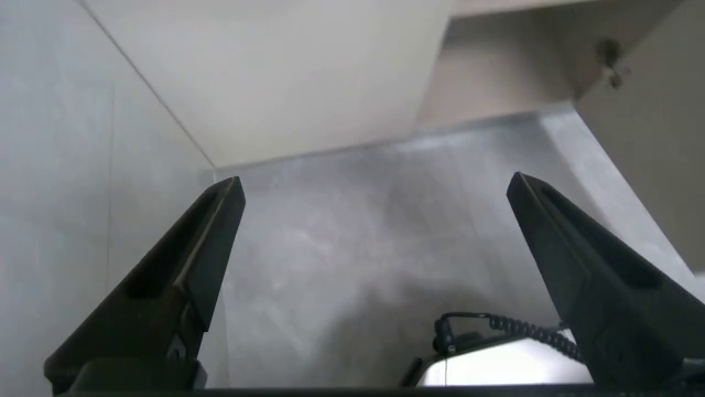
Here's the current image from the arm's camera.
The spot at pixel (683, 308) sits 7.1 centimeters from the camera.
Relative to the camera, the spot at pixel (257, 287) sits at a depth of 71.4 centimeters.
The spot at pixel (487, 377) and the spot at pixel (382, 278) differ in depth, and the closer of them is the spot at pixel (487, 377).
The z-distance from the camera to the spot at pixel (675, 23) is 54.2 centimeters.
Given the spot at pixel (587, 319) and the spot at pixel (308, 103), the farther one from the lens is the spot at pixel (308, 103).
